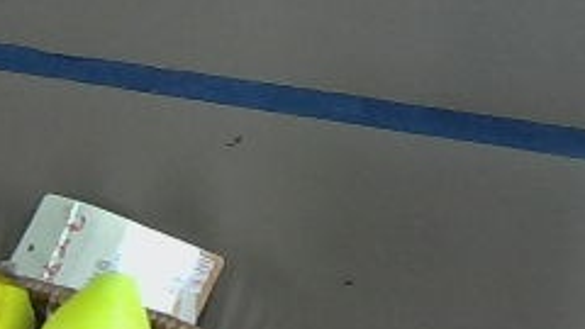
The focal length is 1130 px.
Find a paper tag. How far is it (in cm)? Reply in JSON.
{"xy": [76, 242], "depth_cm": 39.7}
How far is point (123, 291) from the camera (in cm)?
33.8
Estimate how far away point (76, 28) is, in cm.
41.5
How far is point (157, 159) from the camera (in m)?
0.41
